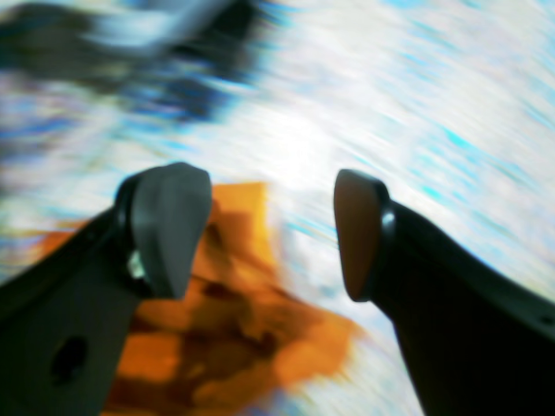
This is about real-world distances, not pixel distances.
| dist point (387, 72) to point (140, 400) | 38.9cm |
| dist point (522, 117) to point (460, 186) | 15.1cm |
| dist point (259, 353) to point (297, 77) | 26.0cm |
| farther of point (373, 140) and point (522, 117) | point (522, 117) |
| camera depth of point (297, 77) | 31.4cm |
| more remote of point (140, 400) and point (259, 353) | point (259, 353) |
